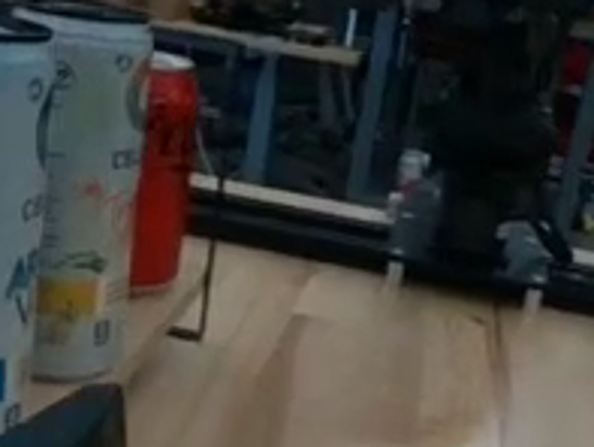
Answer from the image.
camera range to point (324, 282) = 0.725 meters
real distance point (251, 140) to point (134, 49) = 3.017 meters
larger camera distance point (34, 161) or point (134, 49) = point (134, 49)
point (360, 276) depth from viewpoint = 0.753 meters
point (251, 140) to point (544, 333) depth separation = 2.710 meters
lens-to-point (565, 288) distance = 0.748 meters
